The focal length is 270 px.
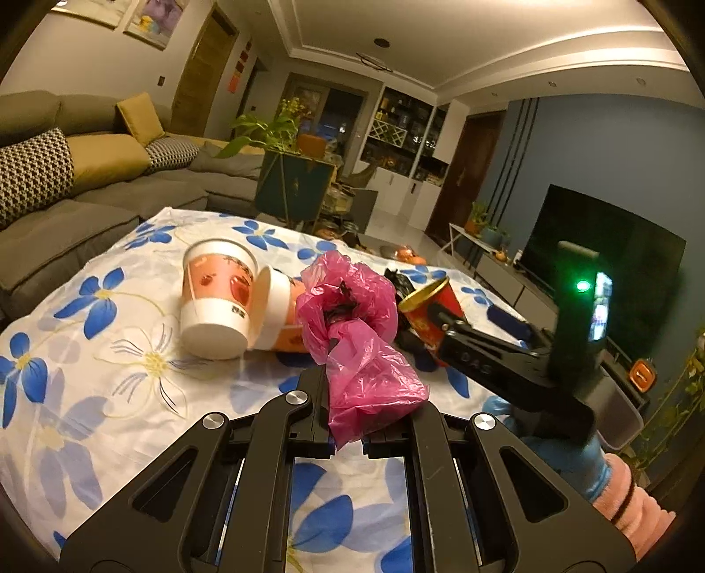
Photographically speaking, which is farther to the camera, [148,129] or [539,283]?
[539,283]

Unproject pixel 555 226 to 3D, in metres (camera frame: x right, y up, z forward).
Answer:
(1.732, 0.463, 1.733)

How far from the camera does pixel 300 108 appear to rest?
3.04m

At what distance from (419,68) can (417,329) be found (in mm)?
4669

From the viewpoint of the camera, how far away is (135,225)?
0.73 m

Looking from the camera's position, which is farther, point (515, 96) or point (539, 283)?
point (515, 96)

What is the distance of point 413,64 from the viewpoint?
3.09 metres

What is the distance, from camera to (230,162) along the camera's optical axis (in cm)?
173.9

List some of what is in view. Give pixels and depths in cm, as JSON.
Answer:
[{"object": "flowered tablecloth", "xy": [132, 397], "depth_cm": 12.2}]

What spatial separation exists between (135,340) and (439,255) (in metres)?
3.33

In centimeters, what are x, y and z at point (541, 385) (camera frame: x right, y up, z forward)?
(10.8, -5.8, 11.4)

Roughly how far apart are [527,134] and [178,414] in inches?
140.83

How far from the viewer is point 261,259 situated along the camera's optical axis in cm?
36.9

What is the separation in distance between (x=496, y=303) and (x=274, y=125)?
65.3 cm

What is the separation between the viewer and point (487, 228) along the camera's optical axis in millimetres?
2506

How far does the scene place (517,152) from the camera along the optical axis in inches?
97.72

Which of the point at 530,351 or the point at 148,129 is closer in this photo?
the point at 530,351

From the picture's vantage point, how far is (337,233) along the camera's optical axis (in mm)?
866
